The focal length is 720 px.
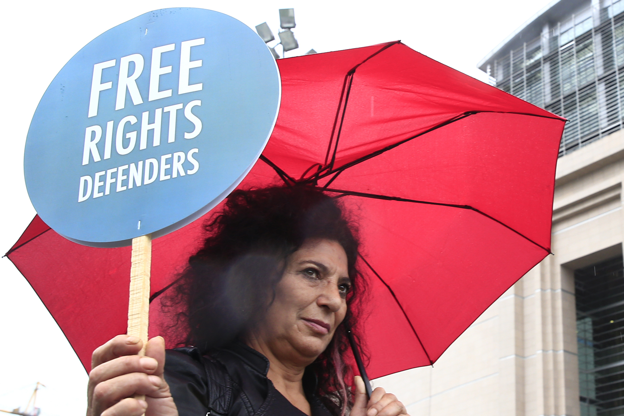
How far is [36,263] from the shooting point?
10.3 ft

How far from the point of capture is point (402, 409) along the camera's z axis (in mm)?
2590

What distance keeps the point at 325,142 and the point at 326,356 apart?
93cm

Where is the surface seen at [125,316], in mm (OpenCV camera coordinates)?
(-817, 475, 3139)

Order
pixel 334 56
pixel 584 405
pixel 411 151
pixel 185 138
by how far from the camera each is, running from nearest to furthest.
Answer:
pixel 185 138 → pixel 334 56 → pixel 411 151 → pixel 584 405

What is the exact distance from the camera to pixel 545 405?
13422 millimetres

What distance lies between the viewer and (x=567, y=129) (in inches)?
635

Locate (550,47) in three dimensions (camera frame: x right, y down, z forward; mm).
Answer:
(5851, -3937, 17562)

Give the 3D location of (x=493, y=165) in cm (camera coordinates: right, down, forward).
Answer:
(82, -19, 326)

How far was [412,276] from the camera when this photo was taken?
135 inches

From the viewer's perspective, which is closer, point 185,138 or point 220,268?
point 185,138

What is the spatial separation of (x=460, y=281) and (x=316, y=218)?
0.88 m

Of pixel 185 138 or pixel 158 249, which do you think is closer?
pixel 185 138

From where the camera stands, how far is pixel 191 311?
280 centimetres

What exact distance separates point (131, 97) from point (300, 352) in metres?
1.07

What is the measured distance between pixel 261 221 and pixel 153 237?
37.9 inches

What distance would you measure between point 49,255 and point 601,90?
1489 centimetres

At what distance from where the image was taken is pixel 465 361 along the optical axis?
1507cm

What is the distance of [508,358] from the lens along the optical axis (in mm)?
14289

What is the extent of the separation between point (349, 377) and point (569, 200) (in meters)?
13.1

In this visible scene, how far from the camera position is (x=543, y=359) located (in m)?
13.9

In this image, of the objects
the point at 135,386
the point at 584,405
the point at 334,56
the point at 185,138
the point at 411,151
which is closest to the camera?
the point at 135,386

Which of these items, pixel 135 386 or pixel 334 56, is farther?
pixel 334 56
